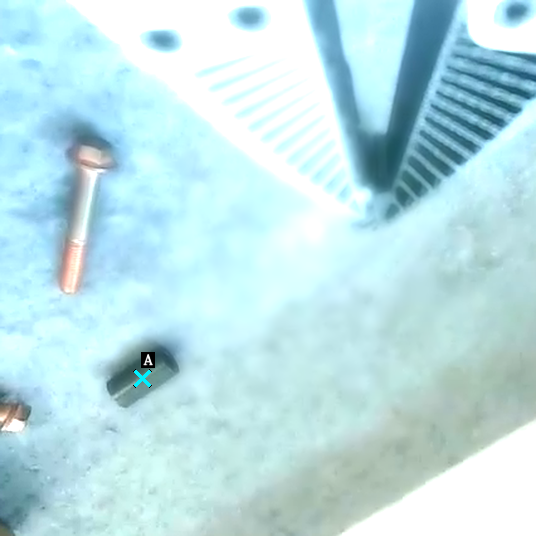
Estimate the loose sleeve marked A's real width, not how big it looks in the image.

1.8 cm

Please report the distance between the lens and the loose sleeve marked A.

29.8 cm

